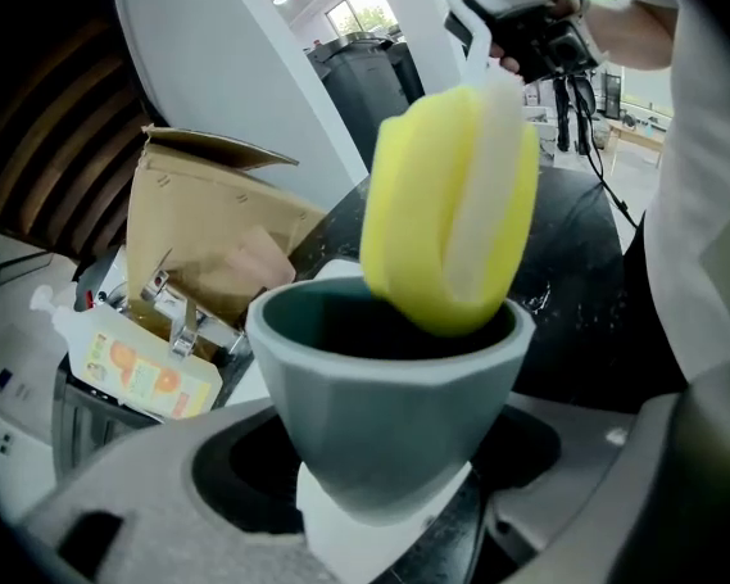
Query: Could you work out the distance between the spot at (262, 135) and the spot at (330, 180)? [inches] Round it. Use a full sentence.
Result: Going straight from the spot at (262, 135) to the spot at (330, 180) covers 16 inches.
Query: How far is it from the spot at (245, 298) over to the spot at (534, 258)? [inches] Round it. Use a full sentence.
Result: The straight-line distance between the spot at (245, 298) and the spot at (534, 258) is 18 inches.
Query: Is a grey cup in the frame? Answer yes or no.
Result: yes
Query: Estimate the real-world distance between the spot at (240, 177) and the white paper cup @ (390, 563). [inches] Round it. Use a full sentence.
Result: I can't answer that: there isn't a white paper cup in the photo.
